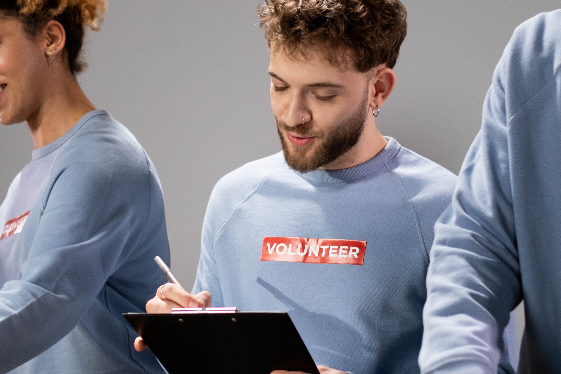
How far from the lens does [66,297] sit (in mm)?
1567

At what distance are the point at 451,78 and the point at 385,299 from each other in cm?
75

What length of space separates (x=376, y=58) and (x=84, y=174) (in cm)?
59

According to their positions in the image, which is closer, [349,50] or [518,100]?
[518,100]

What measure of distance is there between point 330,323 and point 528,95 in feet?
1.82

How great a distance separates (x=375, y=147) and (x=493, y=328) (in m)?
0.64

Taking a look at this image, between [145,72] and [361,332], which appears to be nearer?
[361,332]

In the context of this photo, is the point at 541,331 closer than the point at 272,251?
Yes

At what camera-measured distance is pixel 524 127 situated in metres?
1.24

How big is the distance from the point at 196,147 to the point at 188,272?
0.34 metres

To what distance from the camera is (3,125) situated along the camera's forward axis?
2.69 m

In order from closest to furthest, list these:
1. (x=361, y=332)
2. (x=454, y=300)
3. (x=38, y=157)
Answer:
(x=454, y=300) → (x=361, y=332) → (x=38, y=157)

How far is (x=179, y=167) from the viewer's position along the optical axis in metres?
2.45

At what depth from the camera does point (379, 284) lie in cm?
157

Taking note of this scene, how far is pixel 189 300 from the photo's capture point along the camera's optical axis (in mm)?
1557

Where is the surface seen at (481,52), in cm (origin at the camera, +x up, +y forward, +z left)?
(31, 210, -46)

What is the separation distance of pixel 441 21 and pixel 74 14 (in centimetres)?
85

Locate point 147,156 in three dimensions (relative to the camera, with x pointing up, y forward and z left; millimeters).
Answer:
(63, 1835, 271)

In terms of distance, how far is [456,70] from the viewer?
212 cm

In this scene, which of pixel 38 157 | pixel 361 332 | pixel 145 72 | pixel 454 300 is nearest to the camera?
pixel 454 300

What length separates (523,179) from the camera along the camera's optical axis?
122 cm

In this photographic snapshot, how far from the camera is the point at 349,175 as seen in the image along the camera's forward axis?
5.51 ft

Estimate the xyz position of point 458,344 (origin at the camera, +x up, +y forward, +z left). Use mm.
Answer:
(-186, 1067, -211)
